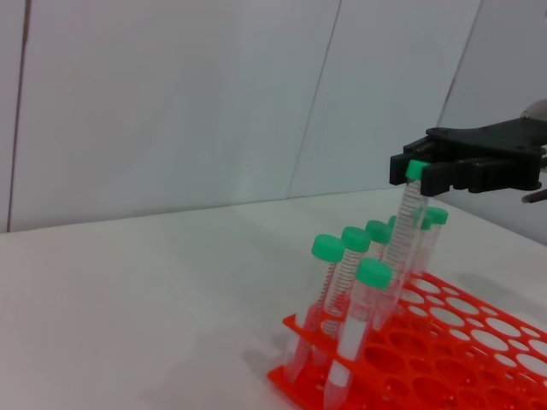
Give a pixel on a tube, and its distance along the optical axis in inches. 399,239, 14.9 inches
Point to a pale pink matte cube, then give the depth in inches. Pale pink matte cube not found
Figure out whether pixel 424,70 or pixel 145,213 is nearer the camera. pixel 145,213
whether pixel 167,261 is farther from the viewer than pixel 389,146 No
